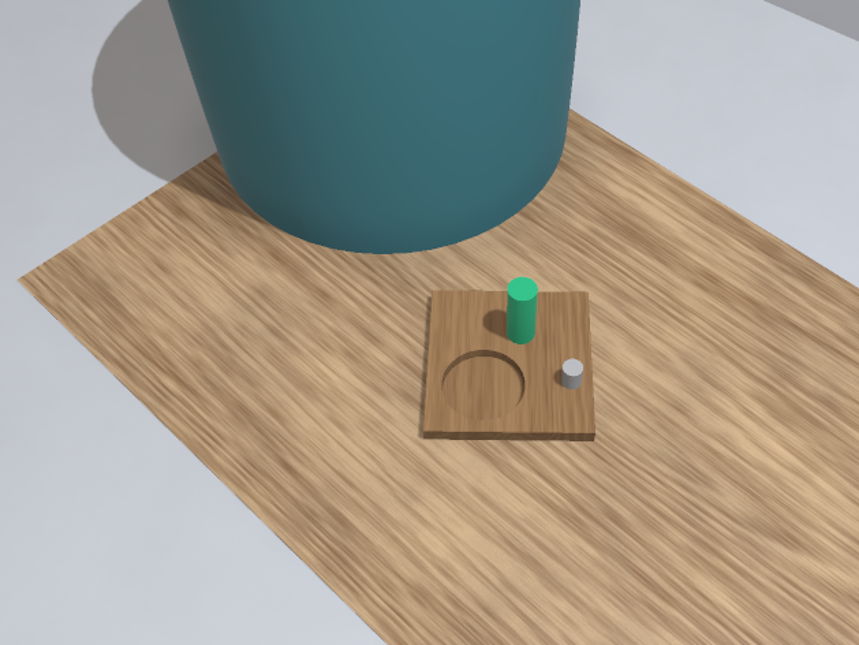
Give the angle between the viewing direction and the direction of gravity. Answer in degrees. 36°
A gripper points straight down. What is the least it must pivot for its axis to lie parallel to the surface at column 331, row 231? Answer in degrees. 2°
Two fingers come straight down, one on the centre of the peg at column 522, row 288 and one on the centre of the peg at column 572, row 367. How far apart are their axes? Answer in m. 0.04 metres
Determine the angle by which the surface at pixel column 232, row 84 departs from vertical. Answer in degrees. 1°
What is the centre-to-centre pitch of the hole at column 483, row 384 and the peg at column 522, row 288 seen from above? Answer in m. 0.04 metres
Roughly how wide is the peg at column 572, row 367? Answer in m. 0.01 metres
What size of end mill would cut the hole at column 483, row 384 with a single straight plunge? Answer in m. 0.05 metres
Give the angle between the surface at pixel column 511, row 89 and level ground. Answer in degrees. 89°
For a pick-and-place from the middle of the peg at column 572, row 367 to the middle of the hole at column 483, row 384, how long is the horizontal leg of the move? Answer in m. 0.05 metres
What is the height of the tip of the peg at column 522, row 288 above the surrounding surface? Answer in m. 0.04 metres
